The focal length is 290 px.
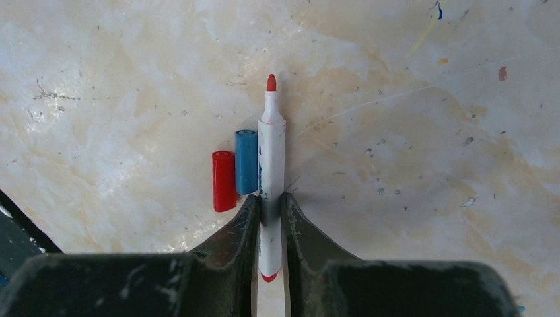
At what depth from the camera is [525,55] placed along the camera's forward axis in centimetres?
10.7

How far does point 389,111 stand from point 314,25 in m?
0.049

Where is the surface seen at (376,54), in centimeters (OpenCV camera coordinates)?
(4.0, -4.4, 11.7)

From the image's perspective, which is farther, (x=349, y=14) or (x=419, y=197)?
(x=419, y=197)

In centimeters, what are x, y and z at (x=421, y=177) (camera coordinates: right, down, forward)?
(6.5, 0.8, 13.2)

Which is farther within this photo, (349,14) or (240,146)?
(240,146)

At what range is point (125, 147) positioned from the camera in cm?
16.1

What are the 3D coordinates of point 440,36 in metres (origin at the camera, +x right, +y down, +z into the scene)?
(0.063, -0.048, 0.110)

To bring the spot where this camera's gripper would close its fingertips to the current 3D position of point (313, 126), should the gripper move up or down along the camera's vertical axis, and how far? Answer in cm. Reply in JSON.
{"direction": "up", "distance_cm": 3.6}

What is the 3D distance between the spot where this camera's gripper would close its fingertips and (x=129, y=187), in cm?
9.0

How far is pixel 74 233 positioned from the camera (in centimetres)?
19.7

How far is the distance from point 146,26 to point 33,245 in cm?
18.9

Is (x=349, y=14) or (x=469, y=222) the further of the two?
(x=469, y=222)

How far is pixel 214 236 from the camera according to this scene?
88 mm

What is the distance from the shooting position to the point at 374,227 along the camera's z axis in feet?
0.479

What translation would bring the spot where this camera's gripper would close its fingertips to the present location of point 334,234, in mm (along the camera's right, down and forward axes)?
(33, 19, 3)

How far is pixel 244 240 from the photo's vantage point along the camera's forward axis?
0.085 m

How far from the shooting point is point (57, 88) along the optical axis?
157 mm

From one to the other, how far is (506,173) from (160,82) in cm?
16.6

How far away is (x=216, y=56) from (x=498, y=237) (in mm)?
158

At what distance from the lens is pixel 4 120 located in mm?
174

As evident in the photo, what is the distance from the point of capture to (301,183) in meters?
0.146

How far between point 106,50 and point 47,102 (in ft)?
0.179

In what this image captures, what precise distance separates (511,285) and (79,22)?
0.252 metres

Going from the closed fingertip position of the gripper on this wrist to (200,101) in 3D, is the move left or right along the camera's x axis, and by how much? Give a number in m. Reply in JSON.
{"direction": "left", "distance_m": 0.036}
